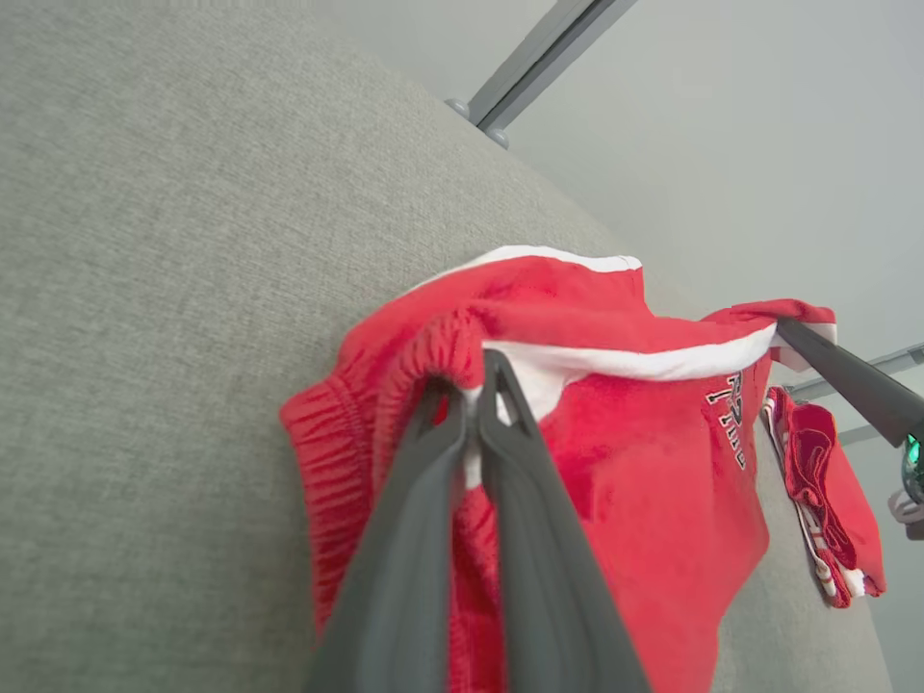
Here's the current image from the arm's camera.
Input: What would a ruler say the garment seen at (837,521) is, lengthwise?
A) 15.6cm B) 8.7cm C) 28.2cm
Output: A
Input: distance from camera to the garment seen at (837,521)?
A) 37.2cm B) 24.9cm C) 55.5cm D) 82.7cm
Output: A
